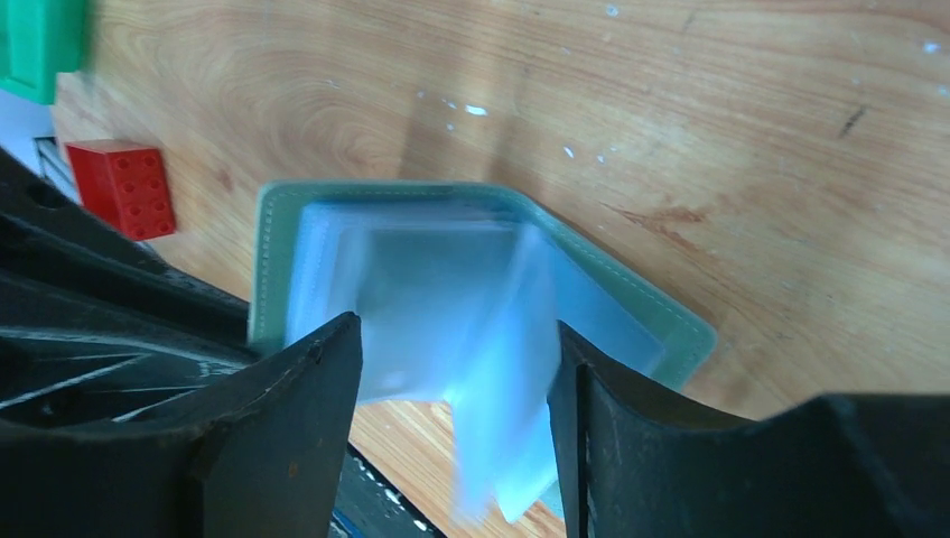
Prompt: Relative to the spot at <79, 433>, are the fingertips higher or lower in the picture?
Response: In the picture, the fingertips appear higher than the spot at <79, 433>.

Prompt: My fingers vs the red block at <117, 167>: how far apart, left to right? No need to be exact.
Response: 23 centimetres to the left, approximately.

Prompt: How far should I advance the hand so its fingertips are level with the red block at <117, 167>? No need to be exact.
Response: Around 17 centimetres to go.

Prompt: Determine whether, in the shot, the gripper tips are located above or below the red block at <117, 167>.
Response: The gripper tips appear below the red block at <117, 167> in the shot.

